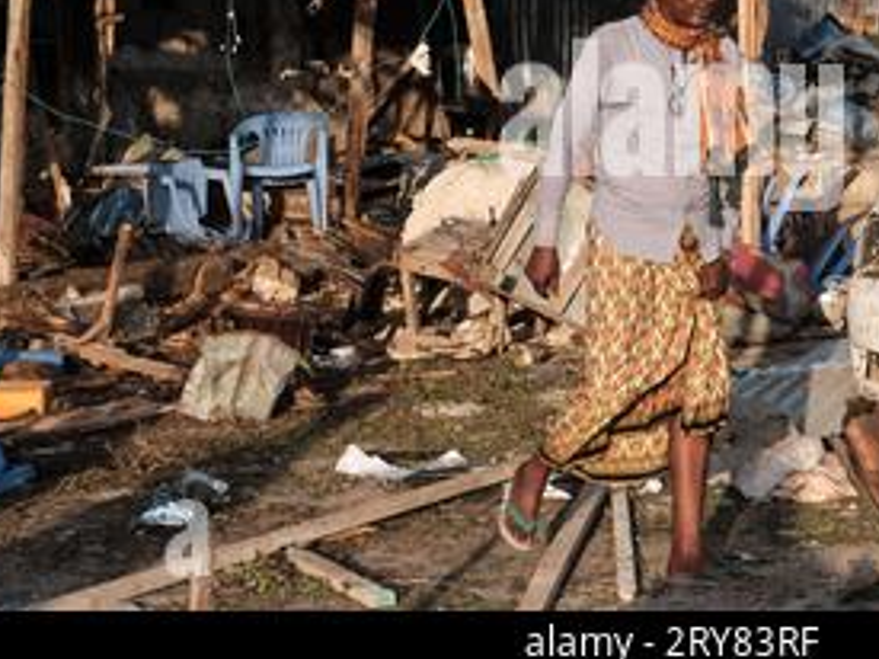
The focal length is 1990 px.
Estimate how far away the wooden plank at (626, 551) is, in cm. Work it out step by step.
Edge pixels: (620, 486), (630, 602)
True size: about 34.9 cm
Size in pixels = sqrt((630 - 620)^2 + (602 - 486)^2) = 116 px
Depth = focal length * true size / size in pixels = 1990 * 34.9 / 116 = 598.7 cm
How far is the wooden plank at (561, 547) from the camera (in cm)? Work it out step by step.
Edge pixels: (597, 484), (531, 610)
True size: about 42.0 cm
Size in pixels = sqrt((597 - 531)^2 + (610 - 484)^2) = 142 px
Depth = focal length * true size / size in pixels = 1990 * 42.0 / 142 = 588.6 cm
